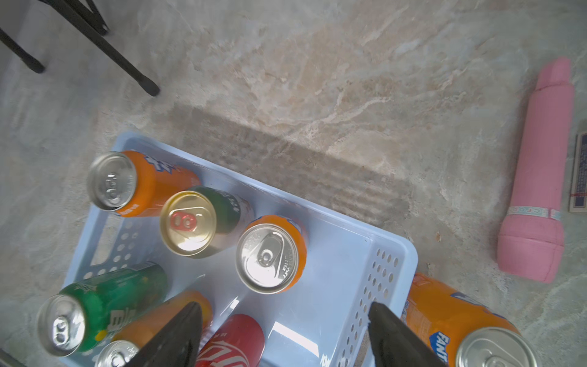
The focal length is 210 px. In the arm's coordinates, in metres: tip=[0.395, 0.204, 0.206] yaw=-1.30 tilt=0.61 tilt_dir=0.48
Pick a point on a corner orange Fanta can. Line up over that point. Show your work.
Corner orange Fanta can: at (471, 337)
Where the gripper would land: (299, 271)
Gap right in the picture ≈ 0.125 m
Gap up in the picture ≈ -0.038 m
Picture right, in the arm's axes = (cos(yaw), sin(yaw)) = (cos(-1.30), sin(-1.30)) = (0.267, -0.964)
Picture up, in the arm's axes = (-sin(yaw), cos(yaw)) = (0.964, 0.267)
Move = gap right · picture right + gap up · picture up = 0.125 · (0.267, -0.964) + (-0.038) · (0.964, 0.267) = (-0.003, -0.131) m
Goal = tip + move = (0.395, 0.204) + (-0.003, -0.131) = (0.392, 0.073) m
Length of the move = √((-0.003)² + (-0.131)²) = 0.131 m
Lined up before moving (within 0.02 m)? 0.131 ≥ 0.02, so no
